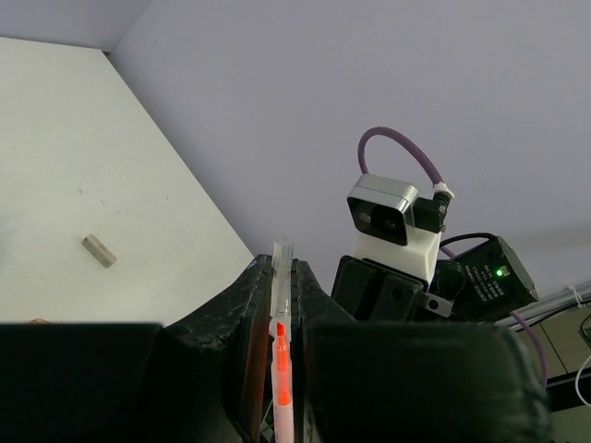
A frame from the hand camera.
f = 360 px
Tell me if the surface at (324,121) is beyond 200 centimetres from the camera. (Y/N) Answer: N.
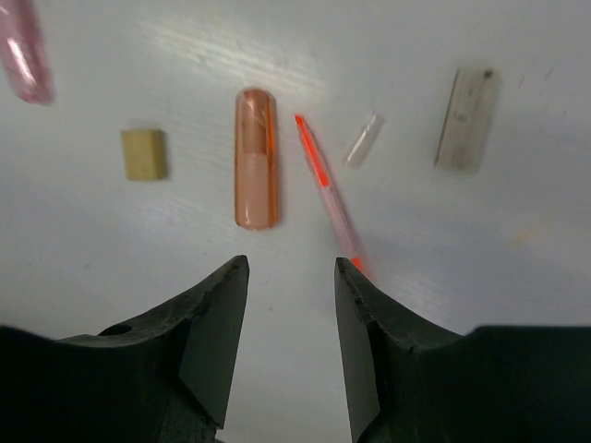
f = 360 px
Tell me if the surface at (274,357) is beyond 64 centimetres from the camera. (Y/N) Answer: N.
